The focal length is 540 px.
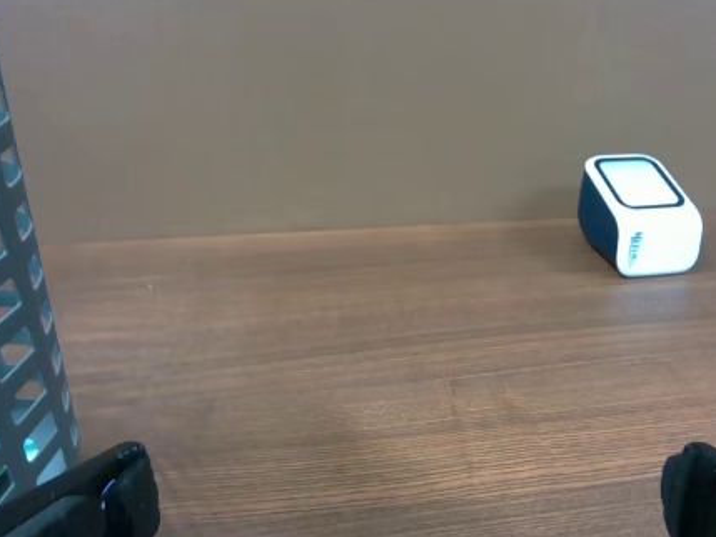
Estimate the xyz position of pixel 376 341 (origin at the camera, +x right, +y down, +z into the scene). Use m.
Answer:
(0.016, 0.059, 0.438)

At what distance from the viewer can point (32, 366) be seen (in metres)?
0.246

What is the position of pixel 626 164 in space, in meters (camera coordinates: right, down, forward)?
(0.283, -0.110, 0.544)

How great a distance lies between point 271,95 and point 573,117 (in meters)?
0.328

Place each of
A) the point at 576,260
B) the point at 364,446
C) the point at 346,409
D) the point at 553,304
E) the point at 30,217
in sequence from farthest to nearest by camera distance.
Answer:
1. the point at 576,260
2. the point at 553,304
3. the point at 346,409
4. the point at 364,446
5. the point at 30,217

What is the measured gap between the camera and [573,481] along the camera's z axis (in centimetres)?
30.1

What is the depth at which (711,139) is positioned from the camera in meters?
0.600

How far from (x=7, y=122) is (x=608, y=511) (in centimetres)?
33.6

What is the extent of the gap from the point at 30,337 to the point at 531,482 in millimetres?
266

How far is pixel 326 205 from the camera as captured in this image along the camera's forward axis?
2.065 feet

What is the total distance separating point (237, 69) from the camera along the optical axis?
1.830 feet

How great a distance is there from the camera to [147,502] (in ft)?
0.323

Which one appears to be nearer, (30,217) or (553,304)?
(30,217)

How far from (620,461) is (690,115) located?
0.461 m

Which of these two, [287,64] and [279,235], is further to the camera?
[279,235]

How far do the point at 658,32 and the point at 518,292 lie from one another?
325 mm

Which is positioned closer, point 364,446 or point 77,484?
point 77,484

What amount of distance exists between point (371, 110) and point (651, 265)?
0.326 m

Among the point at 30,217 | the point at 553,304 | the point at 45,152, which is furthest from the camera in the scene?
the point at 45,152

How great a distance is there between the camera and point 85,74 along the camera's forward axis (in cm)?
55.8

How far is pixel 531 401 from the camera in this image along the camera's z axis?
1.194 ft

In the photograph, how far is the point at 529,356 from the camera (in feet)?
1.337

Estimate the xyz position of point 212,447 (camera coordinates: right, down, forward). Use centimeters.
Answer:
(-8.9, 11.2, 34.6)
